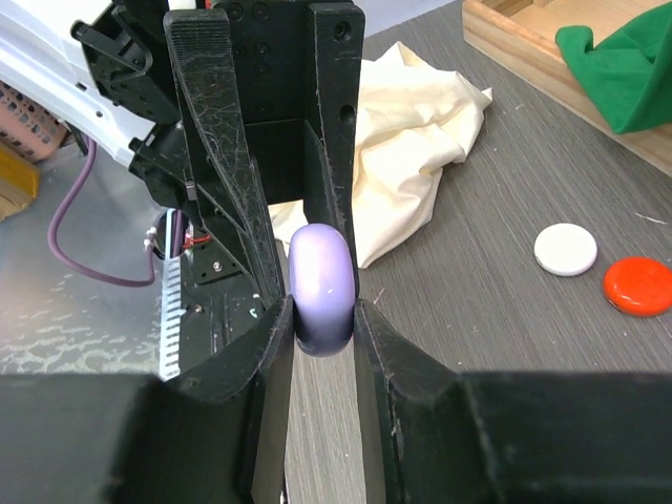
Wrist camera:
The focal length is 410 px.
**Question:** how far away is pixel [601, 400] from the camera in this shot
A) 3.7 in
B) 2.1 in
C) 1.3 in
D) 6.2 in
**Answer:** C

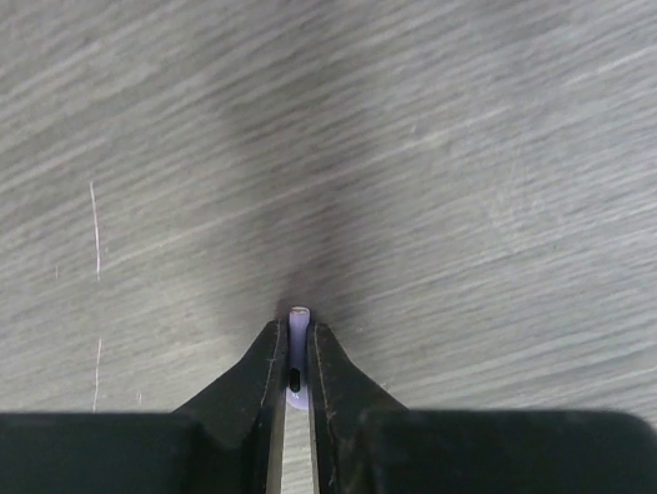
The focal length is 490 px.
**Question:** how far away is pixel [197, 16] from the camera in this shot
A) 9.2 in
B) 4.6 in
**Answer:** B

